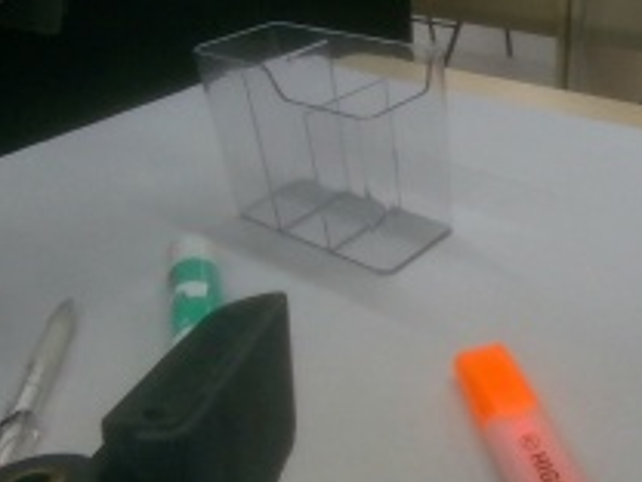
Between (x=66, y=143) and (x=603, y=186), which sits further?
(x=66, y=143)

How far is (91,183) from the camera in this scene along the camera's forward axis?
1.650 ft

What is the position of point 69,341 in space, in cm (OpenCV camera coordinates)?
(-11.8, 4.9, 34.8)

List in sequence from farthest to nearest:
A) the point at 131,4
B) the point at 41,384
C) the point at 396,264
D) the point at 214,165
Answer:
the point at 131,4 > the point at 214,165 > the point at 396,264 > the point at 41,384

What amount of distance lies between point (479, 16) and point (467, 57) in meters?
0.78

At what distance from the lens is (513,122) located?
501 millimetres

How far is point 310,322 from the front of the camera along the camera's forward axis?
0.33m

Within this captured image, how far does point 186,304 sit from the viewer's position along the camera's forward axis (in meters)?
0.31

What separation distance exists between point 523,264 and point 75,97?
563 mm

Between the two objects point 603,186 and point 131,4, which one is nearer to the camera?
point 603,186

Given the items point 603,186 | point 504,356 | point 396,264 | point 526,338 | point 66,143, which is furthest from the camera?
point 66,143

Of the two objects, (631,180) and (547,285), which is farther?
(631,180)

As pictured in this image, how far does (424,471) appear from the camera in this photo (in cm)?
23.9

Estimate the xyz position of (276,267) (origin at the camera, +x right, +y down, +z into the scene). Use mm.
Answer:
(-23, 15, 375)

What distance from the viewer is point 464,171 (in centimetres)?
44.1

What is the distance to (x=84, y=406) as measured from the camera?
11.93 inches

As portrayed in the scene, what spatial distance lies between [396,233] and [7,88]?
1.607 feet

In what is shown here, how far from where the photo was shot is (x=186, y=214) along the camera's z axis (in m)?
0.44

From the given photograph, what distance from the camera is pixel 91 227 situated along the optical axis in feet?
1.47

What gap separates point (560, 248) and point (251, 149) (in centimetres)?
17.9

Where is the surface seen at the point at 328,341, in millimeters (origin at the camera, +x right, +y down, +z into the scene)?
(4, 47, 313)

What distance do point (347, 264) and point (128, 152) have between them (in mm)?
245
